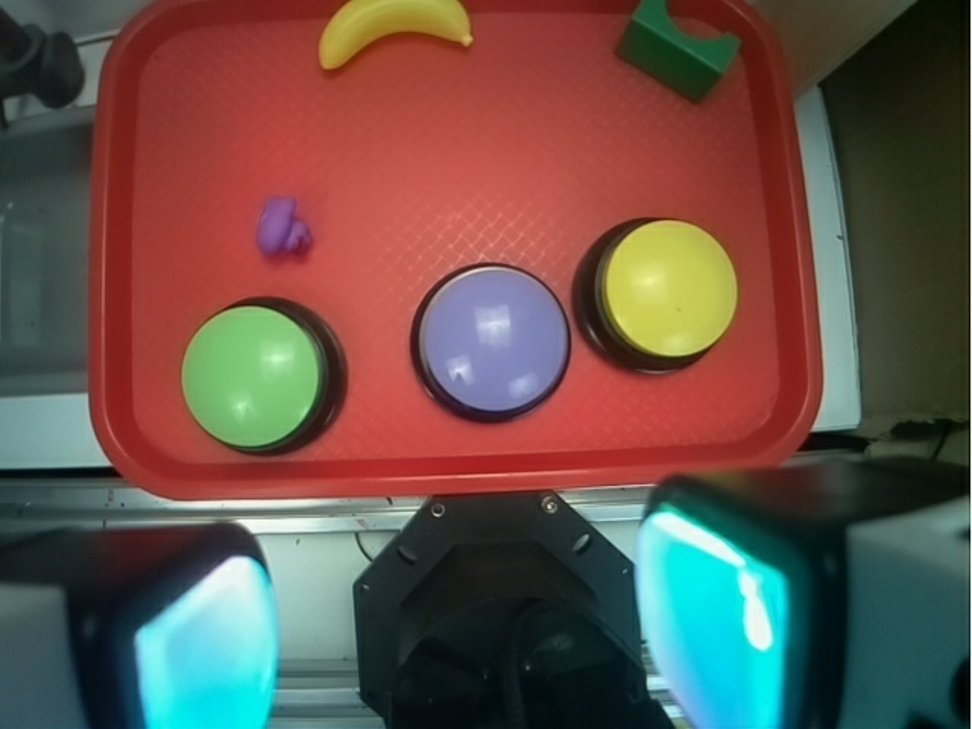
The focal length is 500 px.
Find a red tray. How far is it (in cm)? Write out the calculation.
Location: (456, 470)
Edge pixels: (91, 249), (810, 249)
Apparent span = 810 - 91 = 719 px
True span ~ 40.4 cm
Depth = focal length * true span / apparent span = 500 * 40.4 / 719 = 28.1 cm
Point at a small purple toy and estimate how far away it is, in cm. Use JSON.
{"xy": [283, 228], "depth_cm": 25.5}
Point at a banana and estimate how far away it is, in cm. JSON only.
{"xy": [395, 29], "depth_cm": 27.6}
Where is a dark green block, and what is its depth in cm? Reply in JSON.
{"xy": [676, 47], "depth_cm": 26.6}
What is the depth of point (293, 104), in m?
0.283
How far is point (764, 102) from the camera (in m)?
0.283
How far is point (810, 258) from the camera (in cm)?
27.4
